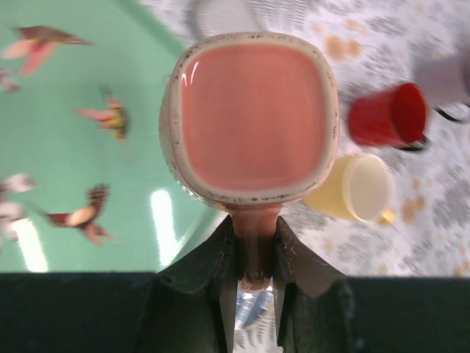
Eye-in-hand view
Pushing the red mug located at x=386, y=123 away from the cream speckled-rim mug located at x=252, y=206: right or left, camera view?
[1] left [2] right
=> [2] right
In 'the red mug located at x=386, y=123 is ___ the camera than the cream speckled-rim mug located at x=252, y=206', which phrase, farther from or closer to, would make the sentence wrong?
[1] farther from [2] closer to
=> [2] closer to
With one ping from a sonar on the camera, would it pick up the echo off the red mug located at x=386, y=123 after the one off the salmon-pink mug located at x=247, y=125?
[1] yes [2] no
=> [1] yes
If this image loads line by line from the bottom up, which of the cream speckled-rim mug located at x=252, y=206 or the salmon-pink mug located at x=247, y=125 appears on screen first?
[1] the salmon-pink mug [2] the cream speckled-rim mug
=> [2] the cream speckled-rim mug
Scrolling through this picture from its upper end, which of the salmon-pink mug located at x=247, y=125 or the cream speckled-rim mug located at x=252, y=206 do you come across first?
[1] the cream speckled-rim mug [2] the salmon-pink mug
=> [2] the salmon-pink mug
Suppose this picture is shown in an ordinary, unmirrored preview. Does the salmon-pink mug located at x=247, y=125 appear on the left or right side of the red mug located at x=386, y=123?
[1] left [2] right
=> [1] left
